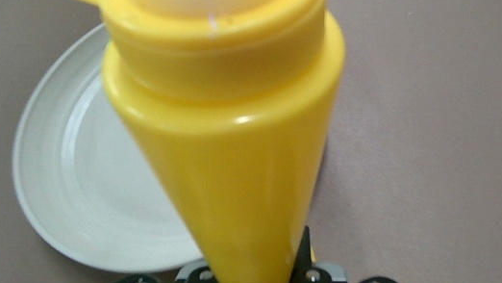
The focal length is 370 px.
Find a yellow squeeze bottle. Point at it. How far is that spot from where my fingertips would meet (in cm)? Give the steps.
Where the fingertips would meet: at (271, 248), depth ~ 16.4 cm
Yellow squeeze bottle: at (223, 61), depth ~ 5.9 cm
Ahead = object depth - fingertip depth = 5.9 - 16.4 = -10.5 cm
Right of the fingertips ~ -0.1 cm
Down from the fingertips ~ -6.8 cm
Straight-line distance = sqrt(ahead**2 + right**2 + down**2) = sqrt((-10.5)**2 + (-0.1)**2 + (-6.8)**2) = 12.5 cm
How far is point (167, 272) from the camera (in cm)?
20.4
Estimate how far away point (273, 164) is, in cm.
7.3
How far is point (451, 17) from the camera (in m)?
0.28
